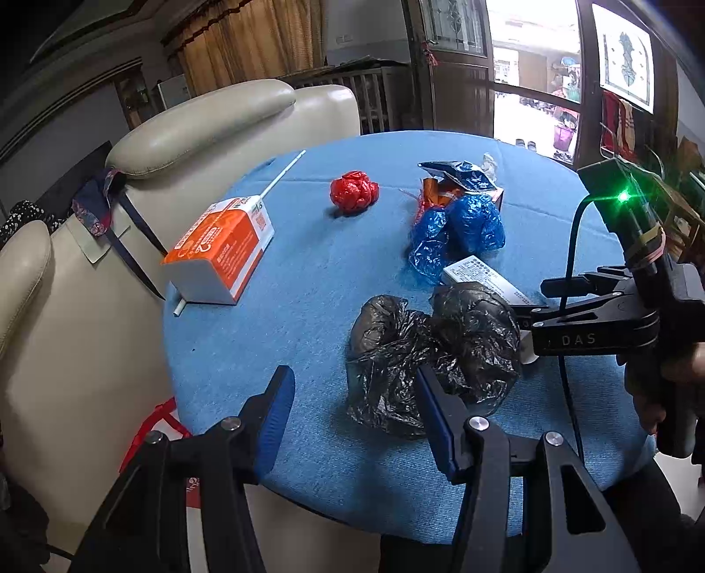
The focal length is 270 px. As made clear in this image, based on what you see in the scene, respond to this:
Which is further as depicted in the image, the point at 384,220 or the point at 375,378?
the point at 384,220

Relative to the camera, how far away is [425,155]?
0.518m

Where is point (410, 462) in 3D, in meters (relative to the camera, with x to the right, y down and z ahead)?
(0.040, 0.111, 0.161)

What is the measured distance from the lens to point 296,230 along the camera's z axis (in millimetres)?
375

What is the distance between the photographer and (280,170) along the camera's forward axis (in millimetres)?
569

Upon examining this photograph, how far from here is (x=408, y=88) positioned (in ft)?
5.055

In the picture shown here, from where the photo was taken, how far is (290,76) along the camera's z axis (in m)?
1.680

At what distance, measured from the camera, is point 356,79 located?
5.146 ft

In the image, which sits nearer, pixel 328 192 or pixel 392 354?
pixel 392 354

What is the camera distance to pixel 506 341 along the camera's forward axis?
0.500ft

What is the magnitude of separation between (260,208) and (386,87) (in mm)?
1959

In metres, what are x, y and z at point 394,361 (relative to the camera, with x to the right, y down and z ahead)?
(0.026, 0.037, 0.166)

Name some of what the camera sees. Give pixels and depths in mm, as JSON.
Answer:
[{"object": "red wad", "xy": [354, 191], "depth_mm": 351}, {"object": "crumpled black bag", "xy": [435, 347], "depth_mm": 171}, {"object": "round blue table", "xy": [308, 282], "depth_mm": 298}, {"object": "blue bag", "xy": [458, 229], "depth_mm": 256}, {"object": "orange carton", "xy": [220, 251], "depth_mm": 258}]

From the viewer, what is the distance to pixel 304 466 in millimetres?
168

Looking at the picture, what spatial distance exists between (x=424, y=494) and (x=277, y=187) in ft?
1.806

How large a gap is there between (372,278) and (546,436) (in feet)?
0.779

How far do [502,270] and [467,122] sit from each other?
2242 millimetres

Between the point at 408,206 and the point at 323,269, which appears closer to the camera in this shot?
the point at 323,269
